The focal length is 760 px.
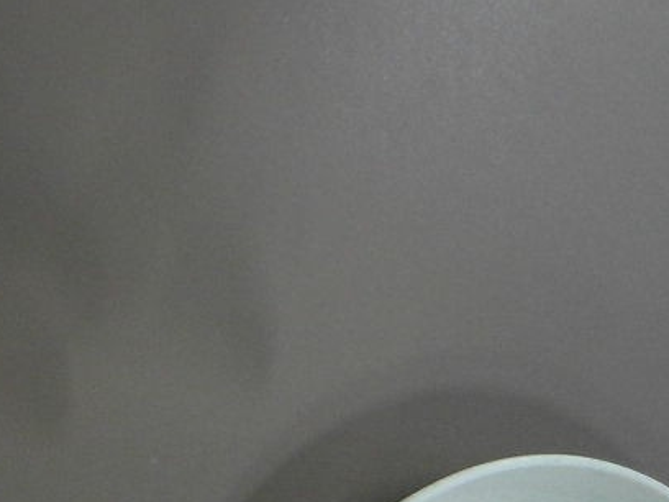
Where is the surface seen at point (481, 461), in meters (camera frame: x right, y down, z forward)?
(0.048, 0.068, 0.257)

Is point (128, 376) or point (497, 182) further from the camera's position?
point (497, 182)

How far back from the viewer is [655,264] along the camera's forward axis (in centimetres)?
28.9

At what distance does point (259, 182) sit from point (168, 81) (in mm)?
42

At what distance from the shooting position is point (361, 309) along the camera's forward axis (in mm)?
246

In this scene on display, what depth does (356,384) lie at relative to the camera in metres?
0.243

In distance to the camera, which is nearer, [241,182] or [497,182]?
[241,182]

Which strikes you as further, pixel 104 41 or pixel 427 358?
pixel 427 358

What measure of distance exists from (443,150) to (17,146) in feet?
0.450

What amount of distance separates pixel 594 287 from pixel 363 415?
0.323ft

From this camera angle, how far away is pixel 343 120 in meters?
0.249

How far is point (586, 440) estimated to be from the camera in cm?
27.2

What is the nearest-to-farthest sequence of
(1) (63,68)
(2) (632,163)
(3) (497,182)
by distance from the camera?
(1) (63,68), (3) (497,182), (2) (632,163)

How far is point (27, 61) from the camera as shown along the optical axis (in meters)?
0.214

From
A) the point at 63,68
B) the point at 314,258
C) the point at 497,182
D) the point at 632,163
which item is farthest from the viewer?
the point at 632,163

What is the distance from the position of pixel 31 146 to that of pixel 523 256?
16.5 centimetres

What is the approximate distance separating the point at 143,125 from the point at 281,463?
109 mm

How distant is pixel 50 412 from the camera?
21.0 centimetres

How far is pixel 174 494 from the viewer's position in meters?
0.221

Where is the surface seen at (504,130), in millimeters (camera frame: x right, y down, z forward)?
(60, -43, 271)

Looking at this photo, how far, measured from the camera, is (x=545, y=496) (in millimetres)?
237

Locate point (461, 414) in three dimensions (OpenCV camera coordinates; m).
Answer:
(0.041, 0.053, 0.256)

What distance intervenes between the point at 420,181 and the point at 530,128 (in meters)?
0.049
